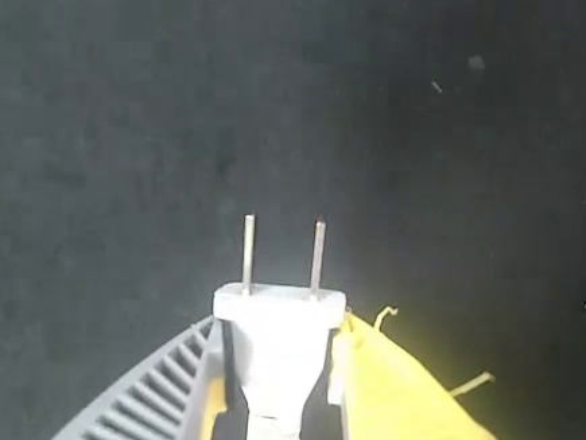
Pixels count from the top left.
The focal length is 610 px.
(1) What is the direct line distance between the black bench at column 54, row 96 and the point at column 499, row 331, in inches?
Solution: Just about 6.1 inches.
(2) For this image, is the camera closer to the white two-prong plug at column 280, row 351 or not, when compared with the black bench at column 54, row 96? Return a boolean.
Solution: true
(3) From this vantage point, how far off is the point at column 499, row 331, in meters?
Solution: Depth: 0.197 meters.
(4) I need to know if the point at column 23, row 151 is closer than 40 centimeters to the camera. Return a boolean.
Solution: true
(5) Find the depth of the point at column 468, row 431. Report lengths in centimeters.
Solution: Roughly 9.3 centimeters.
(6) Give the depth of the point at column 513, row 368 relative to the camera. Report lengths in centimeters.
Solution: Looks like 20.0 centimeters.
